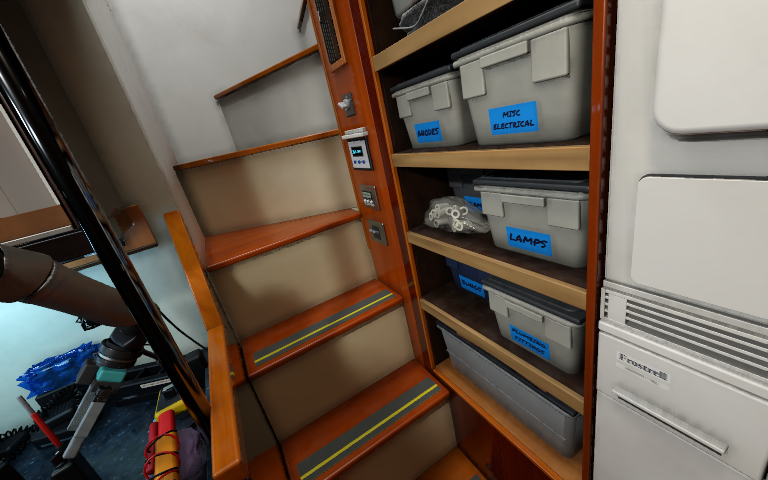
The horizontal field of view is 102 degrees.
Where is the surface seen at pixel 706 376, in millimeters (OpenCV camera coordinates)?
(407, 172, 392)

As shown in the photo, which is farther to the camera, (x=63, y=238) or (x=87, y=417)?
(x=63, y=238)

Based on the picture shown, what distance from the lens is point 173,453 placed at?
0.56m

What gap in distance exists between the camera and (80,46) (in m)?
0.73

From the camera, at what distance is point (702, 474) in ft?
1.45

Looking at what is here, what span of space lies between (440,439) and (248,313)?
0.81m

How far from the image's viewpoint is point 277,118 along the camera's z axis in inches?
56.39

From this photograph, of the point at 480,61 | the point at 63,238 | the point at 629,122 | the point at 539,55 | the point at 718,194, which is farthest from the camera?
the point at 63,238

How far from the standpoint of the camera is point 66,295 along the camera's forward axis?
47.5 cm

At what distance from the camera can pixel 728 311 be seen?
35.9 centimetres

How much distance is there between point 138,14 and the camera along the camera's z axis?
1.43 metres

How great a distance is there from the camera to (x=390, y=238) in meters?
1.04

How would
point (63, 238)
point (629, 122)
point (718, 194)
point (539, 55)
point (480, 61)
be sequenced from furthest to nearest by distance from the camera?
point (63, 238) → point (480, 61) → point (539, 55) → point (629, 122) → point (718, 194)

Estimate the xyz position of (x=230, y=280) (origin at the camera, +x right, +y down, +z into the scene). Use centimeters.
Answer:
(-50.0, 13.2, 101.2)

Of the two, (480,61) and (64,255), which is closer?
(480,61)

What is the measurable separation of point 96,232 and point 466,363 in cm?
96.3

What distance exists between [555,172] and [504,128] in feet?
0.43

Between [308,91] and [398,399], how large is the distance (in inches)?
47.88

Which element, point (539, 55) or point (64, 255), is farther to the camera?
point (64, 255)

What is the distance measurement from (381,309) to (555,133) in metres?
0.77

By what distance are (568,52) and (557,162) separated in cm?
14.4

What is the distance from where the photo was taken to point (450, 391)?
1061 mm

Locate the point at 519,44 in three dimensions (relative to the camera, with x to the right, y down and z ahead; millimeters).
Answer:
(202, -291, 463)
